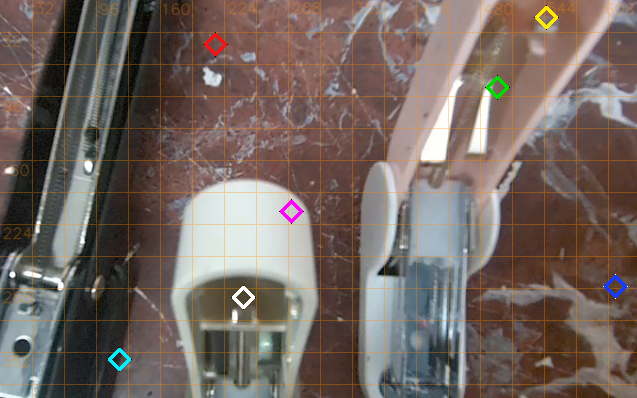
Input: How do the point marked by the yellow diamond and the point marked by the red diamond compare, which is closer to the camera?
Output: point marked by the yellow diamond
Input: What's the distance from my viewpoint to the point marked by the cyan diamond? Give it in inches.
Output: 4.7
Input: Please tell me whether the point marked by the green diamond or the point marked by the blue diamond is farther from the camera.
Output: point marked by the blue diamond
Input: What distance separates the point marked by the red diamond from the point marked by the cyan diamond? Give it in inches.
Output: 3.6
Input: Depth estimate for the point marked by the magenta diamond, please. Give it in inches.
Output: 2.8
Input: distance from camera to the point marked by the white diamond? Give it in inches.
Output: 2.6
